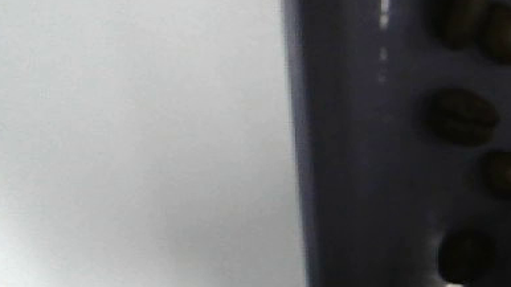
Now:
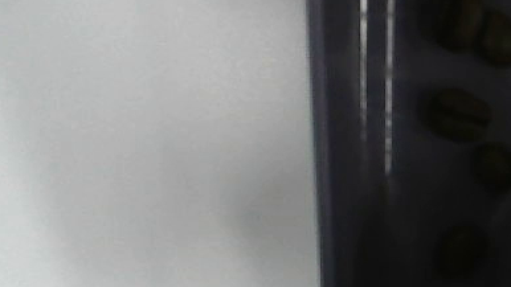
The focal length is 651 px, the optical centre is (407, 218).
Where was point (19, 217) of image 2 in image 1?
out of view
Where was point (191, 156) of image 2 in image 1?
[144, 212]
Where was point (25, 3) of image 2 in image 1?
out of view
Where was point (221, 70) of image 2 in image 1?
[132, 98]
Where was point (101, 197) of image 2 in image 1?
[73, 278]
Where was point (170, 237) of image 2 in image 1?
out of view
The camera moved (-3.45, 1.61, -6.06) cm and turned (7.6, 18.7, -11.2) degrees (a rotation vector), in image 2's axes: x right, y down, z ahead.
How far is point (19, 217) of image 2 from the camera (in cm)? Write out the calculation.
Same point in image 1: out of view, so can't triangulate
Depth by eye ≈ 16.6 cm
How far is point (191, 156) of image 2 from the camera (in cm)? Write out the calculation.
Same point in image 1: (144, 212)
Lens distortion: small
With the camera's turn undone = (144, 212) rotated by (-7.6, -18.7, 11.2) degrees = (-154, 221)
Shift in x = -154 - 191 = -345 px
Pixels from centre = -154 - 407 = -561 px
Depth = (focal length × move right - pixels from centre × move ahead) / shift = (651 × (-3.45) - (-561) × (-6.06)) / (-345) = (-2245.95 - 3399.66) / (-345) = -5645.61 / (-345) = 16.4 cm
